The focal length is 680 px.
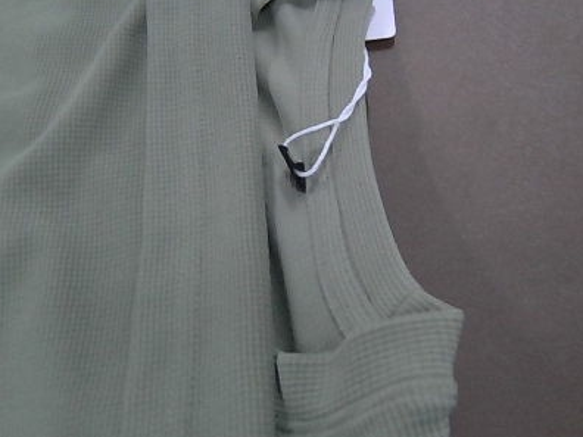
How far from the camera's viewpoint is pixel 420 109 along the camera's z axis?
0.854 ft

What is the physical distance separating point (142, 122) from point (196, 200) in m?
0.053

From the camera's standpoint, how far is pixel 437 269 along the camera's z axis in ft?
0.758

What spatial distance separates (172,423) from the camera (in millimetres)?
211

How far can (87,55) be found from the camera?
12.08 inches

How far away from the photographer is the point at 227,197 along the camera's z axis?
0.244 metres

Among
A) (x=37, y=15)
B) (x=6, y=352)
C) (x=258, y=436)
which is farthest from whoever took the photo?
(x=37, y=15)

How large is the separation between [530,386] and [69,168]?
0.192 metres

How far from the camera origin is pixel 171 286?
0.235 meters

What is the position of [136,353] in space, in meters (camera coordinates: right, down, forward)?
(-0.051, 0.045, 0.231)

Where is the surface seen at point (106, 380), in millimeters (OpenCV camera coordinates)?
(-62, 55, 236)

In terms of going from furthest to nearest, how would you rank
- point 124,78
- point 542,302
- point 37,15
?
point 37,15 > point 124,78 > point 542,302

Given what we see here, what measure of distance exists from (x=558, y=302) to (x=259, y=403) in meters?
0.102

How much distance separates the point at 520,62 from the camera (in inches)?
10.33

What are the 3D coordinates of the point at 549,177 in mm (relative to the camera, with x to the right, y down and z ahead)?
(93, -15, 239)

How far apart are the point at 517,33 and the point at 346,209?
10.5 cm

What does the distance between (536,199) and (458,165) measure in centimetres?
3.0

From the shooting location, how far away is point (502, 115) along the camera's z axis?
25.3 centimetres

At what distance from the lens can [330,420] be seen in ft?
0.630

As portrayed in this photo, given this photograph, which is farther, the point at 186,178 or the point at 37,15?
the point at 37,15

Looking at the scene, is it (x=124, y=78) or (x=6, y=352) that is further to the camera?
(x=124, y=78)

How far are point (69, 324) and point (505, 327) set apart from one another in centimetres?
15.1

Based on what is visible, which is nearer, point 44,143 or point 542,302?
point 542,302
